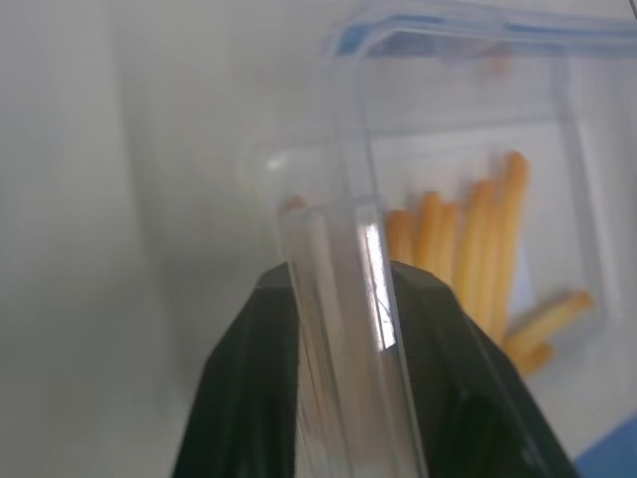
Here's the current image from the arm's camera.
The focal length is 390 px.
Operator: Tell me the distance from the camera to the point at x=525, y=361. No need to be exact. Don't use digits.
Robot: sixteen centimetres
Operator: Does the point at x=120, y=202 lie farther from the camera than the point at x=485, y=210? Reply YES or NO.
Robot: NO
Operator: Give an estimate of the distance between the point at x=485, y=210 and the point at x=91, y=272. No need to be exact. Don't use digits.
Robot: fourteen centimetres
Operator: From where the camera is, is the point at x=460, y=213 the more distant one compared to the point at x=91, y=272? Reply YES or NO.
Robot: YES
Operator: How much distance separates the camera from the point at x=521, y=387? No need to be exact. Don't use digits.
Robot: six centimetres
